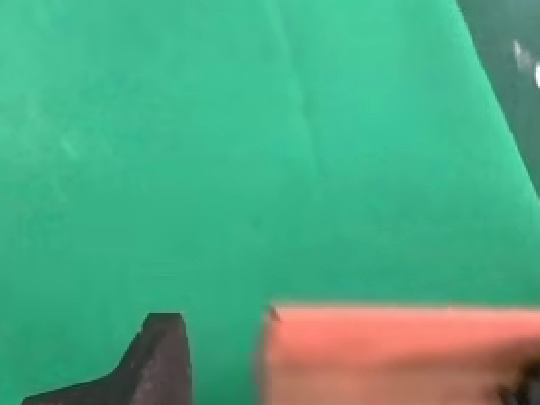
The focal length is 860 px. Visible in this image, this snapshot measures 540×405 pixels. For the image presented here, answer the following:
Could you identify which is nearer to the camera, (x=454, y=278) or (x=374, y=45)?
(x=454, y=278)

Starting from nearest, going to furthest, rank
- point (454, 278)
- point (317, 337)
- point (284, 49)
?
1. point (317, 337)
2. point (454, 278)
3. point (284, 49)

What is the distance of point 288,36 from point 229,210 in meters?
0.167

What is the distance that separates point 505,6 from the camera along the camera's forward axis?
1.832m

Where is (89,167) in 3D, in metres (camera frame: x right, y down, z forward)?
(-0.097, -0.018, 0.497)

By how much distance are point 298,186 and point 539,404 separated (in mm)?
192

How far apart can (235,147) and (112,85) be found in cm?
8.3

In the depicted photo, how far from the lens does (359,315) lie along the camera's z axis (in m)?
0.402

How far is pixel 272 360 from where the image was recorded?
1.324 ft

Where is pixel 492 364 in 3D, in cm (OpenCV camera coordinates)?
(11.7, 8.6, 43.5)

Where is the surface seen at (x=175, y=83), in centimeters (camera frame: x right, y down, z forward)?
(-5.6, -7.2, 55.5)

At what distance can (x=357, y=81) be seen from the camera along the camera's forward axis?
59.3 centimetres

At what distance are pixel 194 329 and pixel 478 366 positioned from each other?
149 millimetres

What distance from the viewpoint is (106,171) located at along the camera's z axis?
498 mm

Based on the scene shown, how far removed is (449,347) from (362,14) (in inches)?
11.96

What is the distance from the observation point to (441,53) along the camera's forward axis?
63.4cm

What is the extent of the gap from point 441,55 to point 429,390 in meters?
0.290

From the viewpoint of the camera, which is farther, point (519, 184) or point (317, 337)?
point (519, 184)

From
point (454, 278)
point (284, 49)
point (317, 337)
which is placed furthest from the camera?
point (284, 49)

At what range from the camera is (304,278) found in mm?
473

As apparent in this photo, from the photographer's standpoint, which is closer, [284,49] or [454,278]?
[454,278]

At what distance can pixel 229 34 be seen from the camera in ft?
1.959

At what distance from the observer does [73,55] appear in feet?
1.813
